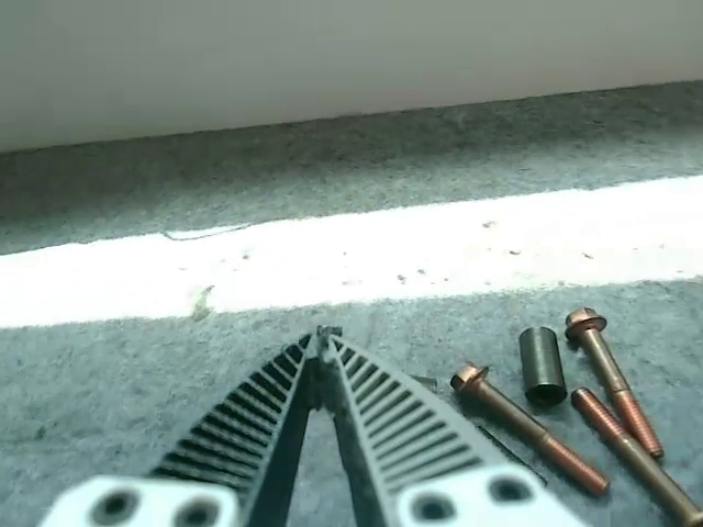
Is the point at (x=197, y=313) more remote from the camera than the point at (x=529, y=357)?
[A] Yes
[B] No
A
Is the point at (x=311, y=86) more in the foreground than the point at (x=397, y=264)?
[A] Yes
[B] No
B
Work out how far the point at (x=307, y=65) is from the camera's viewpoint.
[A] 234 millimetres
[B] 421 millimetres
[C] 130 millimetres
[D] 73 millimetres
B
